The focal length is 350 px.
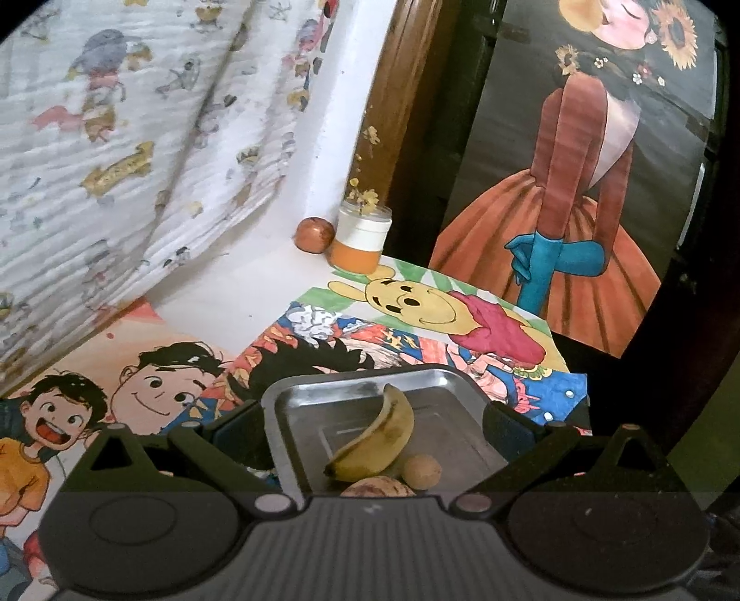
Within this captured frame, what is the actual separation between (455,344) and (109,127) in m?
0.414

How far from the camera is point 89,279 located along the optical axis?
7.94 inches

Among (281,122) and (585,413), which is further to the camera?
(281,122)

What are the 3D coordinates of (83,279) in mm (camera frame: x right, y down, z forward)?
(-226, -32, 196)

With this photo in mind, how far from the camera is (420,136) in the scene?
646 mm

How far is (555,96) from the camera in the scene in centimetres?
56.4

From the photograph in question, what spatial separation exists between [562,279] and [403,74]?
575mm

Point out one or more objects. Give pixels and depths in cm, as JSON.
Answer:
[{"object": "cartoon-print covered desk", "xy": [194, 324], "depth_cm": 32.1}]

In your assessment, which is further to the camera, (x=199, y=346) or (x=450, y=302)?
(x=450, y=302)

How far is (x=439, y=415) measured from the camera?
11.72 inches

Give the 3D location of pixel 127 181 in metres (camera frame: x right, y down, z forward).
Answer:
(-0.194, -0.110, 0.203)

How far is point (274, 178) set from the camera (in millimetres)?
424

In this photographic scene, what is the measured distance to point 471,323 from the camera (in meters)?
0.481

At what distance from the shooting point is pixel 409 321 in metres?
0.443

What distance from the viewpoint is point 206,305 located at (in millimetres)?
355

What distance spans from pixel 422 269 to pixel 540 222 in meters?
0.339

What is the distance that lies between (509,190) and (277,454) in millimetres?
720

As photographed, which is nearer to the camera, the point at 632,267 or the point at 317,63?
the point at 317,63
